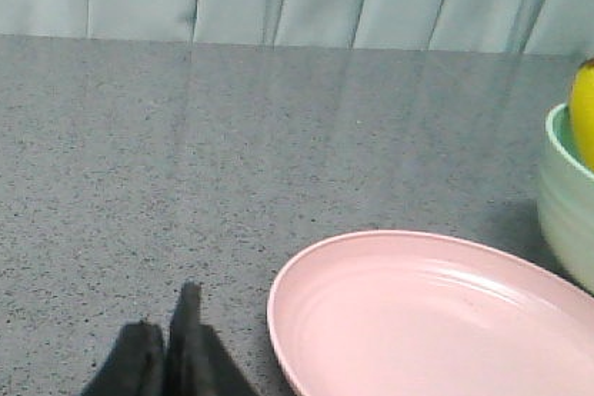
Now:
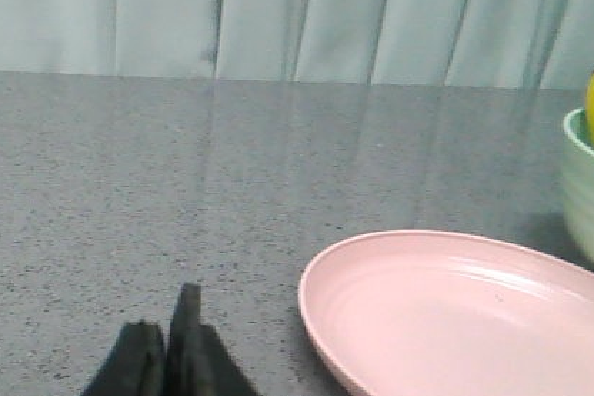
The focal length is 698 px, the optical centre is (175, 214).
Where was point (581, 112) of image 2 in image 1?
[565, 108]
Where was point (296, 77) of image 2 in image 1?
[276, 41]
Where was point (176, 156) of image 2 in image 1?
[148, 136]
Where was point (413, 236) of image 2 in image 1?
[386, 237]
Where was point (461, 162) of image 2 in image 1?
[441, 141]
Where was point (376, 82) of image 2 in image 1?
[358, 46]
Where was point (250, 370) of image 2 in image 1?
hidden
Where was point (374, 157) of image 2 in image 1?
[353, 137]
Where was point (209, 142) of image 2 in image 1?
[183, 118]
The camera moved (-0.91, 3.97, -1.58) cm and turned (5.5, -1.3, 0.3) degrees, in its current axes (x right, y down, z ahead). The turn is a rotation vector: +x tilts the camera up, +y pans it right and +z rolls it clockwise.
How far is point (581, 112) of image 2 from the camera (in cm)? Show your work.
Same point in image 1: (565, 108)
Lens distortion: small
Without the rotation = (565, 108) rotated by (-5.5, 1.3, -0.3) degrees = (582, 173)
Shift in y = 173 − 112 = 61 px
Pixels from centre = 173 − 214 = -41 px
Depth = (focal length × move down − pixels from centre × move ahead) / shift = (698 × 3.97 − (-41) × (-1.58)) / 61 = (2771.06 − 64.78) / 61 = 2706.28 / 61 = 44.4 cm
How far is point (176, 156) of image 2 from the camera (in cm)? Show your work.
Same point in image 1: (148, 136)
Lens distortion: small
Without the rotation = (148, 136) rotated by (-5.5, 1.3, -0.3) degrees = (164, 203)
Shift in y = 203 − 156 = 47 px
Pixels from centre = 203 − 214 = -11 px
Depth = (focal length × move down − pixels from centre × move ahead) / shift = (698 × 3.97 − (-11) × (-1.58)) / 47 = (2771.06 − 17.38) / 47 = 2753.68 / 47 = 58.6 cm
